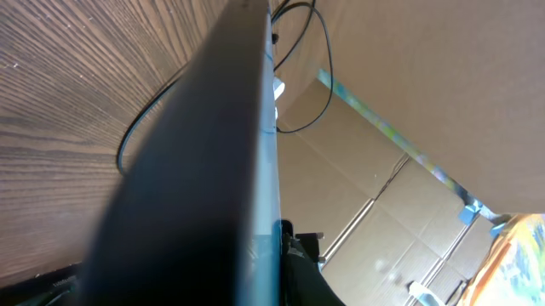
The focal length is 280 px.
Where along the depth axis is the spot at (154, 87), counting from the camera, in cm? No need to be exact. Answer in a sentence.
The depth of the spot at (154, 87) is 28 centimetres.
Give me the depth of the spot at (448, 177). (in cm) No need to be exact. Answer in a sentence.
The estimated depth of the spot at (448, 177) from the camera is 98 centimetres.
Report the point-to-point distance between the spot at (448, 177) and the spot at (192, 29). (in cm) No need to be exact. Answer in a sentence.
Between the spot at (448, 177) and the spot at (192, 29), the distance is 102 centimetres.
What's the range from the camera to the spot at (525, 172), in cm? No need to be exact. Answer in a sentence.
The estimated depth of the spot at (525, 172) from the camera is 70 centimetres.
